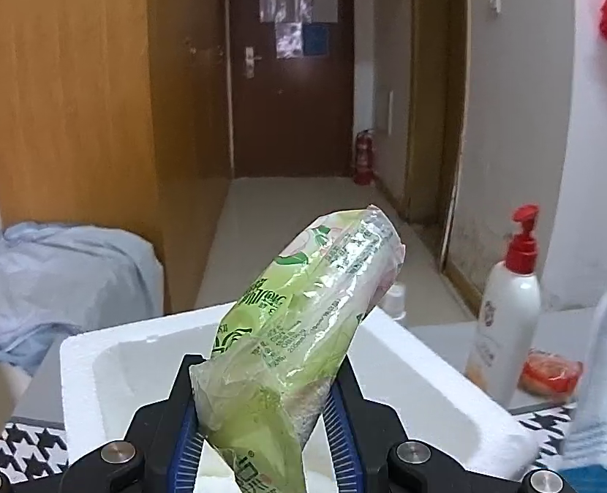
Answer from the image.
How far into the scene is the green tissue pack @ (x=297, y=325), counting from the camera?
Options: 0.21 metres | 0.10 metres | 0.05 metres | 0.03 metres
0.10 metres
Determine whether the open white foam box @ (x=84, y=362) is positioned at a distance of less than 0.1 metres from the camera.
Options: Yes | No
No
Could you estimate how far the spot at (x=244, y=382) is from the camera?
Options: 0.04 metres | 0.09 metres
0.09 metres
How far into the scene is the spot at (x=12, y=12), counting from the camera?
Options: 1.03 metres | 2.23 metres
1.03 metres
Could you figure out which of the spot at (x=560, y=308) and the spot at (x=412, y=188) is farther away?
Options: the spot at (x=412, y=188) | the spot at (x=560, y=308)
the spot at (x=412, y=188)
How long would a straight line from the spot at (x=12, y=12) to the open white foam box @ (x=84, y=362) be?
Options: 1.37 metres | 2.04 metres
1.37 metres
